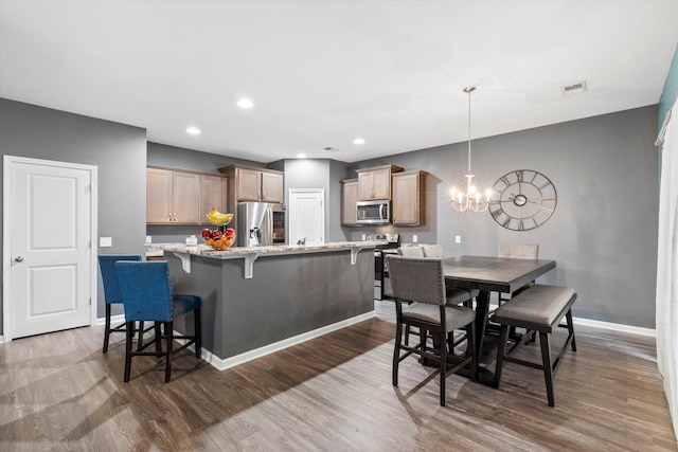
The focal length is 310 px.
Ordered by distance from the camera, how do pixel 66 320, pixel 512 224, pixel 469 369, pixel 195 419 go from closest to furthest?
pixel 195 419, pixel 469 369, pixel 66 320, pixel 512 224

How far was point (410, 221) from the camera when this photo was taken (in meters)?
5.39

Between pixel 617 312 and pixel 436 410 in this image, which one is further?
pixel 617 312

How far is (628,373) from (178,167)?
6218 millimetres

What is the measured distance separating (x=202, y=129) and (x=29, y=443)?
12.0ft

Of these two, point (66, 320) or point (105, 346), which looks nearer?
point (105, 346)

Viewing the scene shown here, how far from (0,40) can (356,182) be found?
4.89 metres

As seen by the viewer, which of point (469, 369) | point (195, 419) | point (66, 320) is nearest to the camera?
point (195, 419)

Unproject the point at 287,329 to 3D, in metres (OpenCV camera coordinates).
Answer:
(-0.53, 1.08, 3.22)

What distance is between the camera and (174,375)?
102 inches

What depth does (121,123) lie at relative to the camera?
4031 mm

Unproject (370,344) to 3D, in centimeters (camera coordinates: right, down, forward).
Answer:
(33, 126, 329)

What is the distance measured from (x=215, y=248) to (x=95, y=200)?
7.59 feet

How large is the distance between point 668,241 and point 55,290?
5709 millimetres

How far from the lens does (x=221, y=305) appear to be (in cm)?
272

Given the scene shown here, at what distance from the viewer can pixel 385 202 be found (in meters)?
5.67

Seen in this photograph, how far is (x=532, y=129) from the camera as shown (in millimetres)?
4375

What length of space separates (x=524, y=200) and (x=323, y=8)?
382 cm

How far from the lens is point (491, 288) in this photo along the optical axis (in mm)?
2279

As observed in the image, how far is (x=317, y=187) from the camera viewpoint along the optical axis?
20.5 ft

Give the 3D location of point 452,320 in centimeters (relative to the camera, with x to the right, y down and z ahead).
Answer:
(85, 70, 231)

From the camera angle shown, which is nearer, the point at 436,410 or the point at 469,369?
the point at 436,410

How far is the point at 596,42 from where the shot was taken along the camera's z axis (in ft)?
7.59
